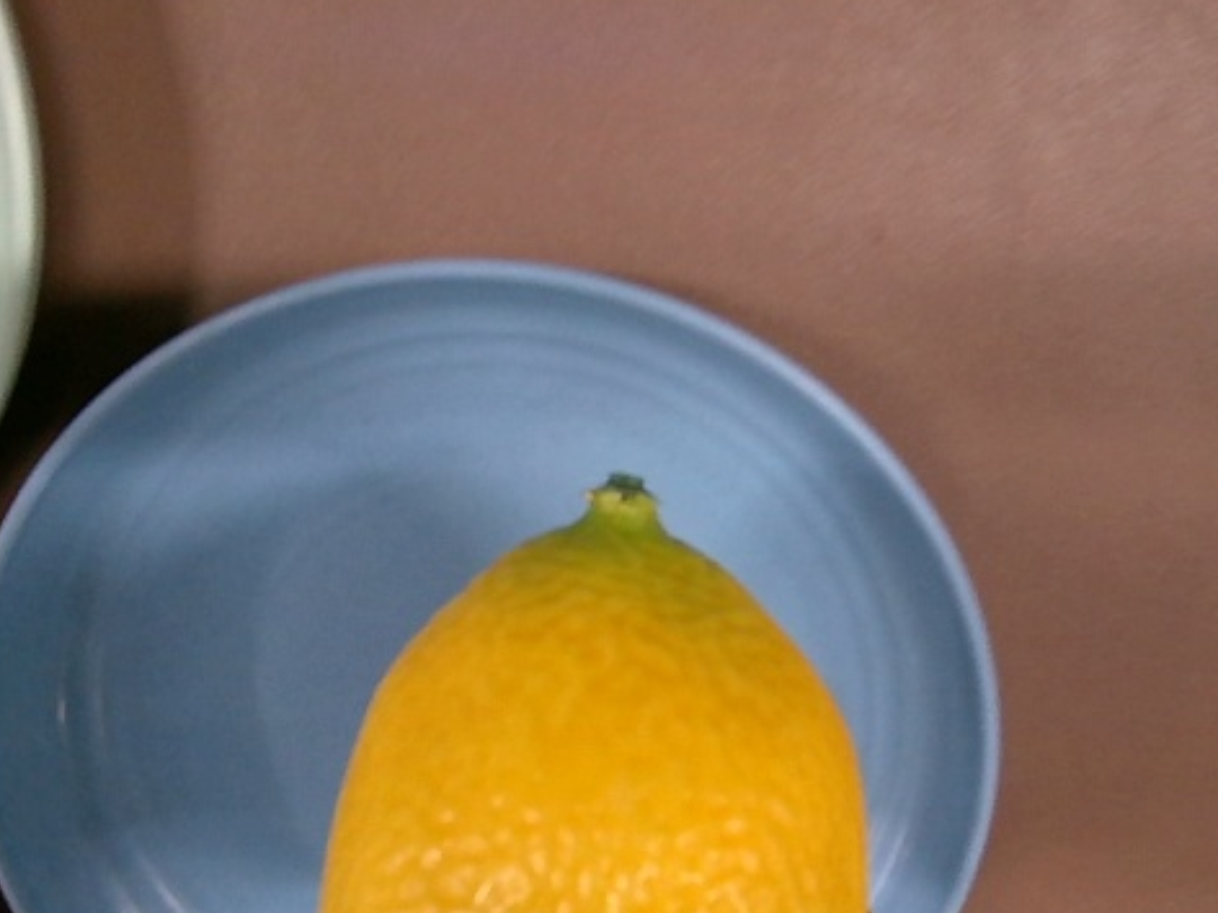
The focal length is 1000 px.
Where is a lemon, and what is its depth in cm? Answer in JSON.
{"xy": [594, 909], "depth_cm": 8.7}
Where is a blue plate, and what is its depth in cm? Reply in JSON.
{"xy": [218, 560], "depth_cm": 19.6}
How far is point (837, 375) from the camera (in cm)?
20.0
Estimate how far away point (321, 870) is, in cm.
22.3
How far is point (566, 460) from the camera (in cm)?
19.4
